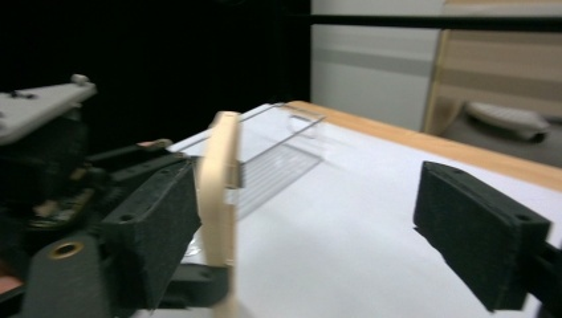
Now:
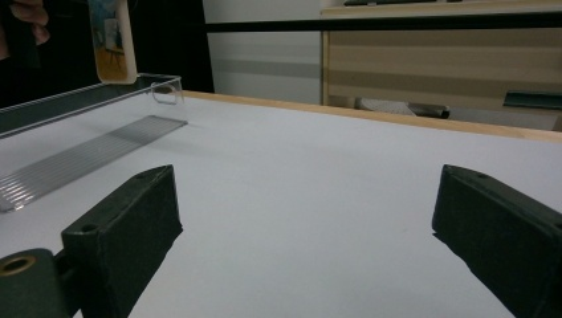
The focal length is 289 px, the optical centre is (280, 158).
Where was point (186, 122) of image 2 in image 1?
[321, 158]
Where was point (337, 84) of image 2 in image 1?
[450, 84]
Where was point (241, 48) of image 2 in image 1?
[344, 38]
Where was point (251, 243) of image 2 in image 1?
out of view
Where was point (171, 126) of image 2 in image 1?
[309, 162]
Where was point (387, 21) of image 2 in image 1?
[543, 22]
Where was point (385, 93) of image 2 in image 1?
[511, 100]
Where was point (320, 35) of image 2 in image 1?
[439, 30]
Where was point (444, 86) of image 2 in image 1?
out of view
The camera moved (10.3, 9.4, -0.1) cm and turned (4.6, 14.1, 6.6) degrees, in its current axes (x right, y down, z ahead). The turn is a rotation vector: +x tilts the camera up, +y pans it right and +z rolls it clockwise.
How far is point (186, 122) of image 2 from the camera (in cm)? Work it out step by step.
Match in image 1: (321, 158)
Lens distortion: small
With the camera's turn undone = (321, 158) rotated by (-4.6, -14.1, -6.6) degrees = (251, 181)
Shift in x = 251 - 186 = 65 px
Pixels from centre = 251 - 280 = -29 px
Depth = (focal length * move right - pixels from centre * move ahead) / shift = (289 * 10.3 - (-29) * (-0.1)) / 65 = (2976.7 - 2.9) / 65 = 2973.8 / 65 = 45.8 cm
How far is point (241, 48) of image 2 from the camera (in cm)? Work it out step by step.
Match in image 1: (344, 38)
Lens distortion: small
With the camera's turn undone = (344, 38) rotated by (-4.6, -14.1, -6.6) degrees = (259, 64)
Shift in x = 259 - 241 = 18 px
Pixels from centre = 259 - 280 = -21 px
Depth = (focal length * move right - pixels from centre * move ahead) / shift = (289 * 10.3 - (-21) * (-0.1)) / 18 = (2976.7 - 2.1) / 18 = 2974.6 / 18 = 165.3 cm
